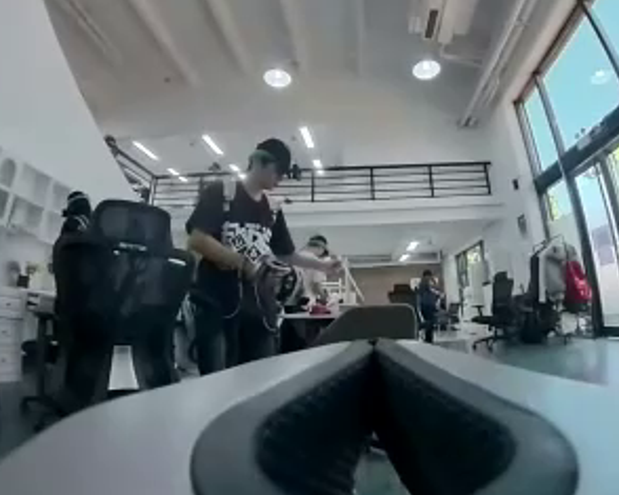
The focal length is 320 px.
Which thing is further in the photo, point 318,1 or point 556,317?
point 318,1

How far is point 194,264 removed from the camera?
133.6 centimetres

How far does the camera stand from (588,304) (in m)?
3.317

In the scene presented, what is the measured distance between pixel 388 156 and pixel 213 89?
466.9 centimetres

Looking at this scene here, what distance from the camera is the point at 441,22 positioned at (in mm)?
4133

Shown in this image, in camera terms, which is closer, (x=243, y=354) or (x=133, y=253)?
(x=133, y=253)

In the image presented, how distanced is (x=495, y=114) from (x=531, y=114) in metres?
0.992

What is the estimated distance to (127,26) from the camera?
18.331 feet

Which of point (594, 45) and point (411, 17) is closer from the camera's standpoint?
point (594, 45)

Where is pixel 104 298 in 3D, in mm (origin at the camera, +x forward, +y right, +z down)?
(1097, -740, 200)

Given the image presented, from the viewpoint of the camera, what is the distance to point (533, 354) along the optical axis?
340.6 centimetres

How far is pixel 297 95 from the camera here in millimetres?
6945

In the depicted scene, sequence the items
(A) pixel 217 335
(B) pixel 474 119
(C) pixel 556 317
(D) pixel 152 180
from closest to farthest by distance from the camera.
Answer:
(A) pixel 217 335 < (C) pixel 556 317 < (B) pixel 474 119 < (D) pixel 152 180

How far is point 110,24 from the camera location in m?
5.488

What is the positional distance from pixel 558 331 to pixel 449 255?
11.169ft

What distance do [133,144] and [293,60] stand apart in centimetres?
462.1

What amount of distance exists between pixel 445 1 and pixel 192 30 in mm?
5350

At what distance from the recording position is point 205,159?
7750 millimetres

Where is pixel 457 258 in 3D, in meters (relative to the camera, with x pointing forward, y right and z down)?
(6.903, 3.417, 0.329)

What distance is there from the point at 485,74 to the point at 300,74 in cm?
435.2

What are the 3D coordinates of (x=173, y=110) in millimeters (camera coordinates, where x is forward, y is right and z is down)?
(7361, -3511, -3290)

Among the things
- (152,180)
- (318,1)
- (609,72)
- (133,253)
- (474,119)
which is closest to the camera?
(133,253)

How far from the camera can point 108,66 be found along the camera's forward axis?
6.936 meters
